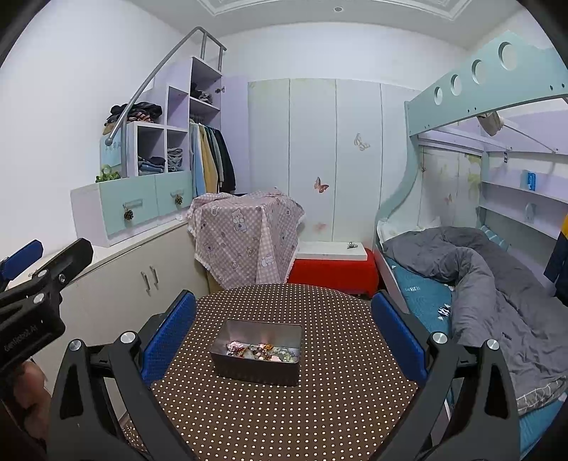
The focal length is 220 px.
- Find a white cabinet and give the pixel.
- (142, 262)
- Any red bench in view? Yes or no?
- yes
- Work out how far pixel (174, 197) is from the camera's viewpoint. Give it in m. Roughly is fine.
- It's roughly 1.2 meters from the lens.
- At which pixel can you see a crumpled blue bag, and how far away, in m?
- There isn't a crumpled blue bag in this view.
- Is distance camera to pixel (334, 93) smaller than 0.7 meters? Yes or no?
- no
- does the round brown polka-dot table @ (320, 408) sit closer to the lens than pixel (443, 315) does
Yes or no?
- yes
